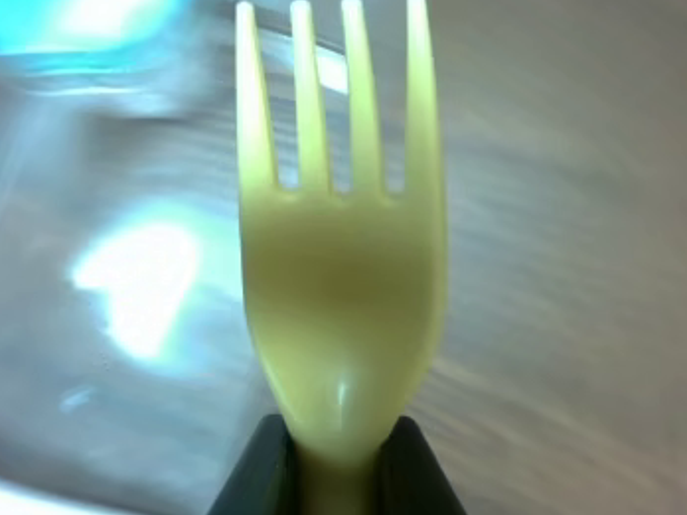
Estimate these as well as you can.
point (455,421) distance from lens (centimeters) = 31.6
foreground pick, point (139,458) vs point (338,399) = point (338,399)
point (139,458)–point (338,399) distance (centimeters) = 26.2
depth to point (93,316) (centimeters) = 31.9
